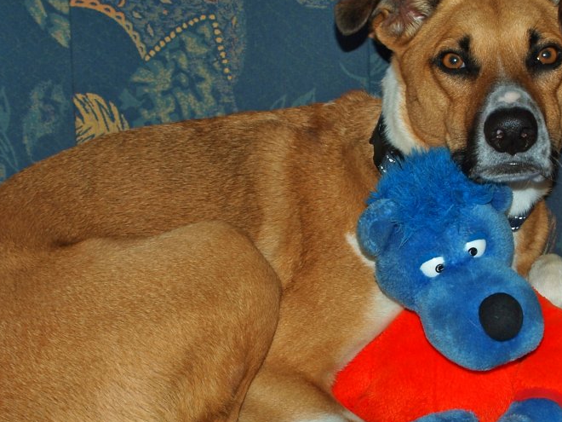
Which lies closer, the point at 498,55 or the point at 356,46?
the point at 498,55

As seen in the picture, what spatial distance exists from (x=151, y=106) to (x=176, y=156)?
33cm

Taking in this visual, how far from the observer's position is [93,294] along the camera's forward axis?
7.68ft

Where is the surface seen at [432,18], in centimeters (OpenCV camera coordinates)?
(51, -65, 289)

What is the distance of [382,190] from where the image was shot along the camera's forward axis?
2312mm

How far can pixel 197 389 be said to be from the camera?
2.27m

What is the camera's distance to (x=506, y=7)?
270 centimetres

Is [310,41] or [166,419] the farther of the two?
[310,41]

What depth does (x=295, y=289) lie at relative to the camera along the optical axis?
8.82 ft

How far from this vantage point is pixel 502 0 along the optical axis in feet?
8.98

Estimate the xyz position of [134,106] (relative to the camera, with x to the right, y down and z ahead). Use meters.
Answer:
(-0.54, -0.38, 3.16)

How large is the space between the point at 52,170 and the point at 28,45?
0.55 metres

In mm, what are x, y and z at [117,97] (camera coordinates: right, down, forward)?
(-598, -415, 3146)

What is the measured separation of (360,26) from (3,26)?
1.32m

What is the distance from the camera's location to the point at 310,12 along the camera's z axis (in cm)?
312

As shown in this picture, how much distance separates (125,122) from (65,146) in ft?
0.77

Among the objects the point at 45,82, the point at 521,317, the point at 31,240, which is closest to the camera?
the point at 521,317

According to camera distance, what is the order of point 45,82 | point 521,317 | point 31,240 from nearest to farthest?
point 521,317 → point 31,240 → point 45,82

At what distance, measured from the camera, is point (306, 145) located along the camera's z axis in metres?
2.95

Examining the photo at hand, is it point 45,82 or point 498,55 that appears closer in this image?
point 498,55

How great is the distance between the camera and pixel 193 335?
2.31 meters

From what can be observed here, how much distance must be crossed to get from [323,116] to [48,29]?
1037 mm

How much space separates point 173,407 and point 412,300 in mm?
694
